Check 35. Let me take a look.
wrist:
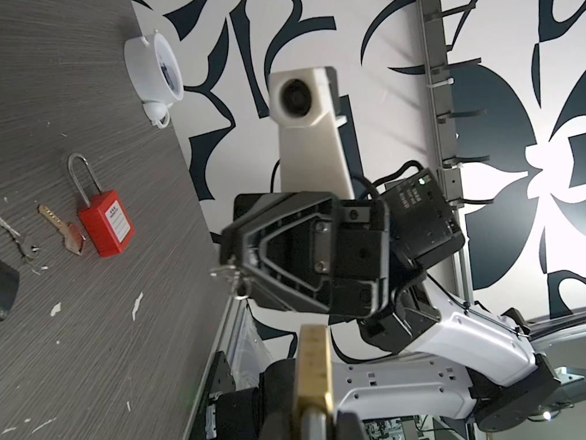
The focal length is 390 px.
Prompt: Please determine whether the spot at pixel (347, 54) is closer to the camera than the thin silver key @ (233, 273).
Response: no

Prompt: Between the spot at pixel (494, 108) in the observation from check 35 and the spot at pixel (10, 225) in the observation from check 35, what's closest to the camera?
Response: spot at pixel (10, 225) in the observation from check 35

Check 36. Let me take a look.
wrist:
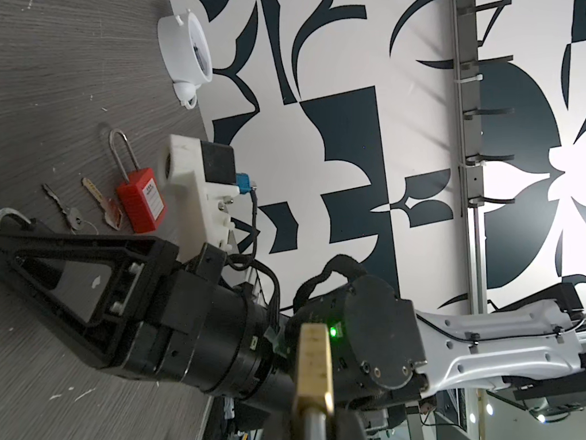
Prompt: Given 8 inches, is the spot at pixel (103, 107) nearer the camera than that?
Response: no

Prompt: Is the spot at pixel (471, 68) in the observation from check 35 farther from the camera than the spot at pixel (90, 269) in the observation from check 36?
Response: yes

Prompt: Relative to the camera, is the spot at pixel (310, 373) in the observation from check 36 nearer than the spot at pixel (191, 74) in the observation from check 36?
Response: yes

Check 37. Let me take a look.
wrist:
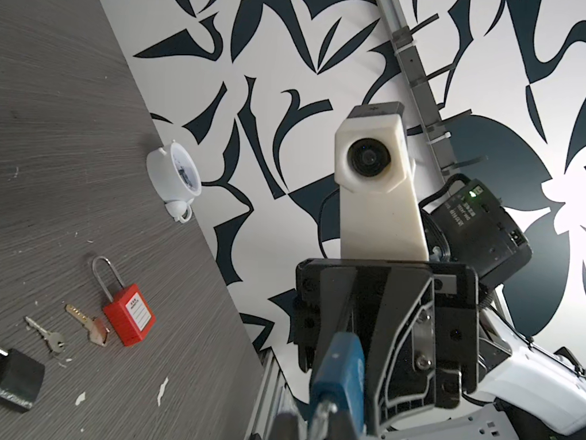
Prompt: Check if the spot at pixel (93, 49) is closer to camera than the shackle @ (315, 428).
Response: no

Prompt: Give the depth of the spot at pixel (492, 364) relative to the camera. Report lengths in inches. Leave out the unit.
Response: 12.5

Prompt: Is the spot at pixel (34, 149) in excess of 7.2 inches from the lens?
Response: yes

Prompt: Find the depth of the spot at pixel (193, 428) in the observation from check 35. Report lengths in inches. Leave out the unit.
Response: 18.1

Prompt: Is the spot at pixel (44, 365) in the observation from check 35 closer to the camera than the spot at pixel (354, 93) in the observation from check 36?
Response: yes

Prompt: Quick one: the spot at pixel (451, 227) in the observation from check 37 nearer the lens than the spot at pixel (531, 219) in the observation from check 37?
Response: yes

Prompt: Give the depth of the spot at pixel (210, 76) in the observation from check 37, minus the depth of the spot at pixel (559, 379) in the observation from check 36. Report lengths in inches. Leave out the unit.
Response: 15.0

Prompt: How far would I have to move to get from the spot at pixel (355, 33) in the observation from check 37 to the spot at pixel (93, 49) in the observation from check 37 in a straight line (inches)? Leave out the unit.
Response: 16.5

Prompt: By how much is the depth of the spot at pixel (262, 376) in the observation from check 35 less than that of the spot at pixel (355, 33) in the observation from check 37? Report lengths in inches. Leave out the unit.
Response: 7.2

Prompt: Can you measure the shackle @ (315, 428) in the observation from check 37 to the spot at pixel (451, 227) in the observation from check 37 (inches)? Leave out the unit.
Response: 8.4

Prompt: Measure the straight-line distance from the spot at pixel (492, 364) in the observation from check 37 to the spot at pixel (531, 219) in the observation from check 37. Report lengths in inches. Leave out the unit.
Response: 18.7

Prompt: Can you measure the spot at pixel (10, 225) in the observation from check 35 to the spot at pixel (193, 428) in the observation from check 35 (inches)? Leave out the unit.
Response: 11.9

